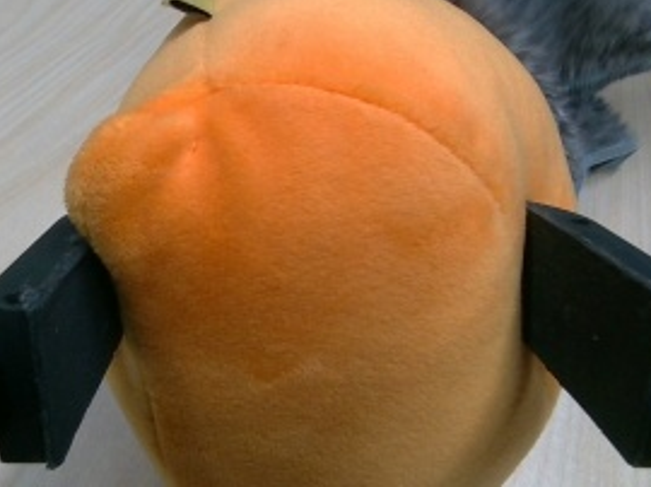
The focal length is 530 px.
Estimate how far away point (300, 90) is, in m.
0.07
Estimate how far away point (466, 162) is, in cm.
7.3
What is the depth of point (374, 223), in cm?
7.1
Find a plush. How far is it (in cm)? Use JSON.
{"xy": [317, 235], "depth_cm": 7.0}
